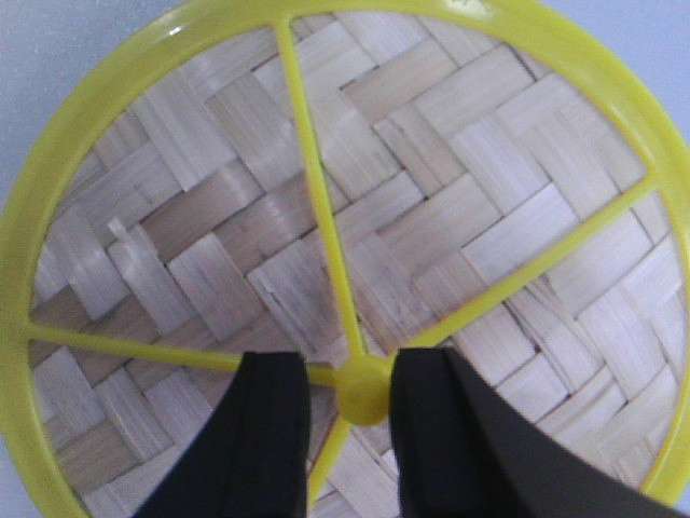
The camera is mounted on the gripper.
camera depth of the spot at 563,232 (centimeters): 14
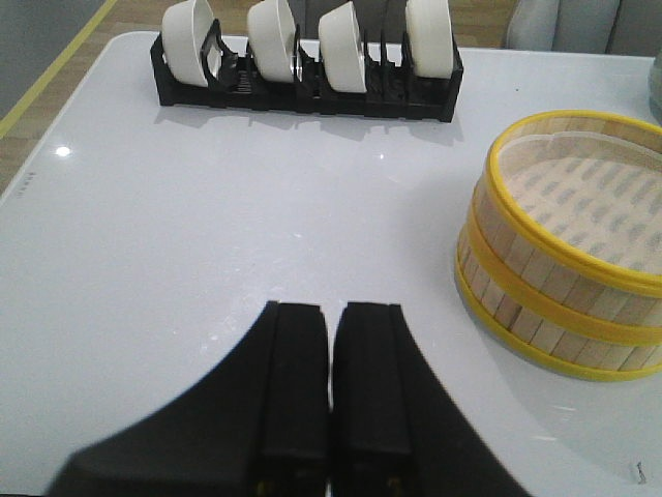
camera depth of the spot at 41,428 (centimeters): 38
